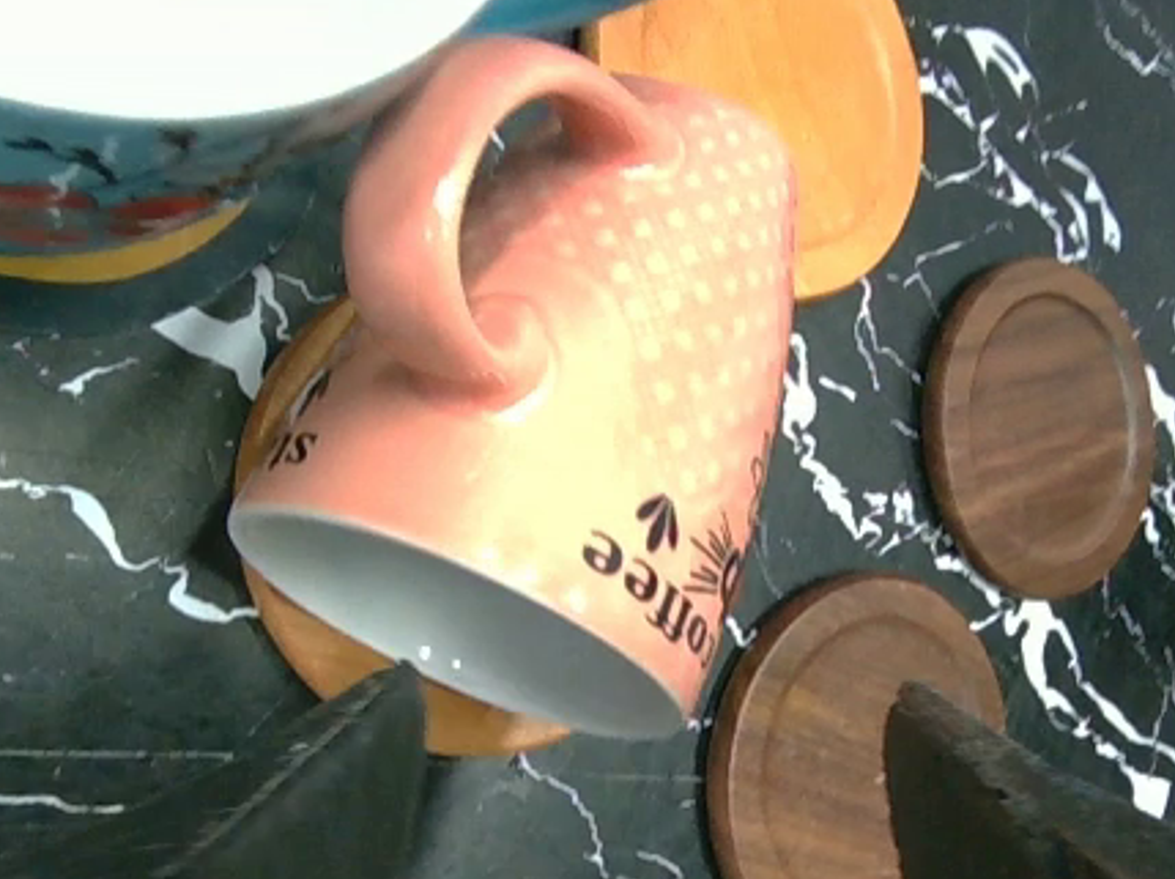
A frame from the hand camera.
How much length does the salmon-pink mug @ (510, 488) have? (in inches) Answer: 3.7 in
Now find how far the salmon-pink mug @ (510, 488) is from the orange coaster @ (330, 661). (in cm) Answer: 7.1 cm
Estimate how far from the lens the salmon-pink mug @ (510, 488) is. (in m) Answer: 0.123 m
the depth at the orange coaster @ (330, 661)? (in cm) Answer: 17.8 cm
